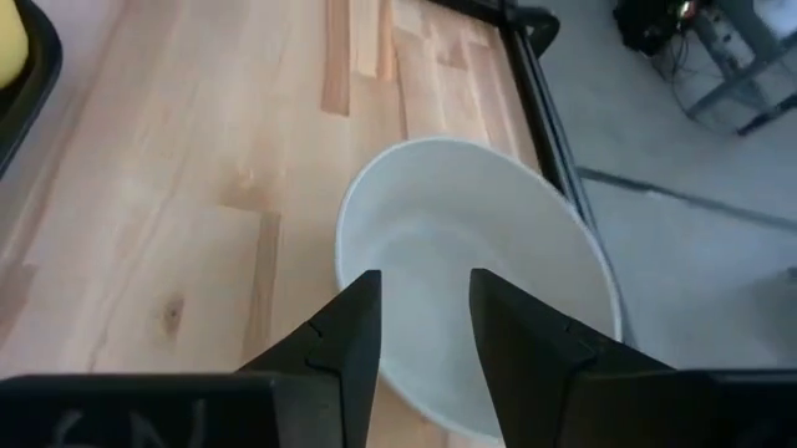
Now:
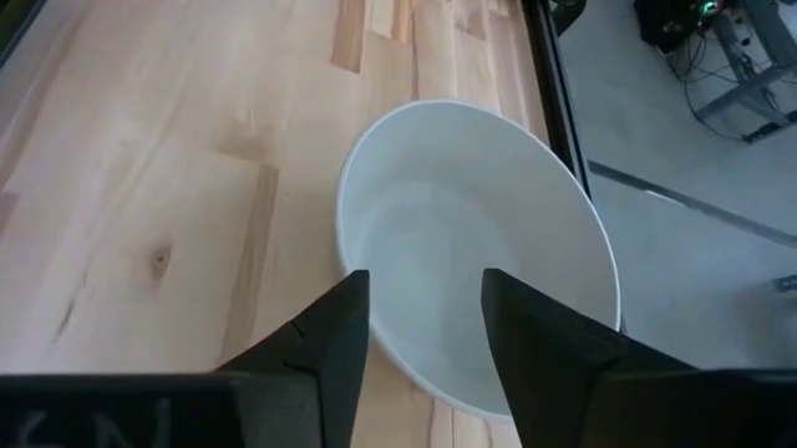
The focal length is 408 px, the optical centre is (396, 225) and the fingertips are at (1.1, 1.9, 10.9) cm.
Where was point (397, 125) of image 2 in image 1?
[389, 167]
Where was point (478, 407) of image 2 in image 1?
[487, 437]
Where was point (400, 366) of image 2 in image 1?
[407, 400]
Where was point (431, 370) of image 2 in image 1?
[438, 402]
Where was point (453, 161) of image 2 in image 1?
[446, 193]
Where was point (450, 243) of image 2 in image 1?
[449, 272]
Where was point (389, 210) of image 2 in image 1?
[388, 245]
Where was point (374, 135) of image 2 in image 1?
[367, 179]
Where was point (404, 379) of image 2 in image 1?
[413, 414]
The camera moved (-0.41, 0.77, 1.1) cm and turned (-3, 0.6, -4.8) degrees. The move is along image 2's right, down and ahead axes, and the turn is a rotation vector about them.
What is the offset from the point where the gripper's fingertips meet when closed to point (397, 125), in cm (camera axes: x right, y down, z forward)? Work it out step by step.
In image 1: (389, 167)
Lens distortion: small
Corrected for the turn = (389, 167) rotated by (3, -0.6, 4.8) degrees = (390, 144)
Disparity in y = 144 - 125 = 19 px
Pixels from centre = 144 - 225 = -81 px
Depth = (focal length × move down - pixels from centre × move ahead) / disparity = (408 × 0.77 - (-81) × 1.1) / 19 = (314.16 - (-89.1)) / 19 = 403.26 / 19 = 21.2 cm
Right of the camera = (x - centre x) × depth / focal length = (397 - 396) × 21.2 / 408 = 0.1 cm
Down from the camera = (y - centre y) × depth / focal length = (125 - 225) × 21.2 / 408 = -5.2 cm
From the fingertips = (right, down, depth) - fingertips = (0.1, -5.2, 21.2) - (1.1, 1.9, 10.9) = (-1.0, -7.1, 10.3) cm
Between the fingers? no
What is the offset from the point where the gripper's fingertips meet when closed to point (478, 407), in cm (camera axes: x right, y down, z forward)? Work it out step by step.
In image 1: (487, 437)
Lens distortion: small
Corrected for the turn = (487, 437) rotated by (3, -0.6, 4.8) degrees = (464, 417)
Disparity in x = 464 - 478 = -14 px
Pixels from centre = 464 - 396 = 68 px
Depth = (focal length × move right - pixels from centre × move ahead) / disparity = (408 × (-0.41) - 68 × 1.1) / (-14) = (-167.28 - 74.8) / (-14) = -242.08 / (-14) = 17.3 cm
Right of the camera = (x - centre x) × depth / focal length = (478 - 396) × 17.3 / 408 = 3.5 cm
Down from the camera = (y - centre y) × depth / focal length = (407 - 225) × 17.3 / 408 = 7.7 cm
From the fingertips = (right, down, depth) - fingertips = (3.5, 7.7, 17.3) - (1.1, 1.9, 10.9) = (2.4, 5.8, 6.4) cm
Between the fingers? no
